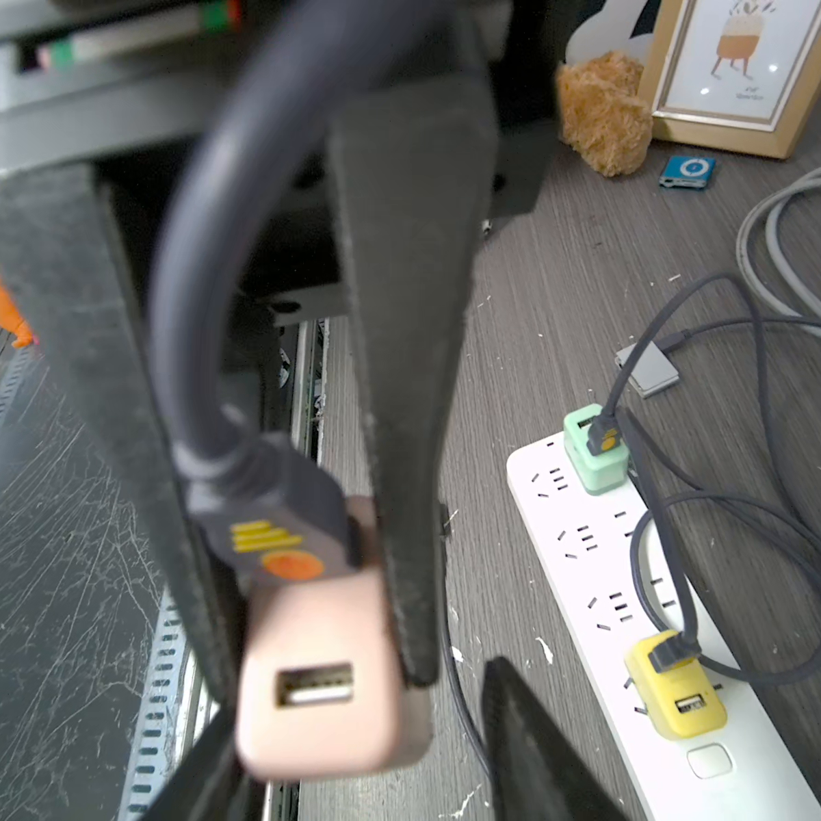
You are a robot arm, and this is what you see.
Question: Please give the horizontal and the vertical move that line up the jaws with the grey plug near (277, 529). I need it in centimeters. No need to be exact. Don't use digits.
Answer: Left two centimetres / up four centimetres.

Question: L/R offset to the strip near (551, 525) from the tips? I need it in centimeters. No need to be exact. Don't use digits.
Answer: Right eleven centimetres.

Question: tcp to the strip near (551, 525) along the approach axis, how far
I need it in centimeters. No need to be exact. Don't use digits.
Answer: Nineteen centimetres.

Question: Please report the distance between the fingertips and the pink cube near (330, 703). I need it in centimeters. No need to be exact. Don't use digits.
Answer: Three centimetres.

